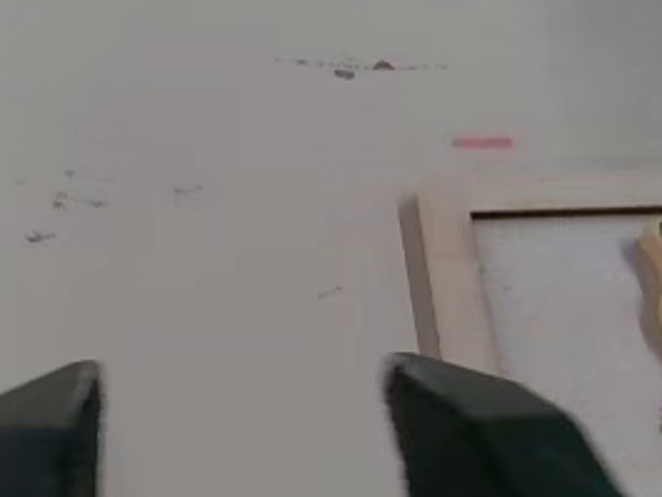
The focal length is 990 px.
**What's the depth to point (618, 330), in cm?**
17.5 cm

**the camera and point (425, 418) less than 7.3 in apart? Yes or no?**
Yes

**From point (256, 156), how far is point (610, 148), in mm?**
68 mm

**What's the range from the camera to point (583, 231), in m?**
0.188 m

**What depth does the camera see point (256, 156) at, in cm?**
19.6 cm

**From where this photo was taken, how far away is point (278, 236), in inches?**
7.3 in

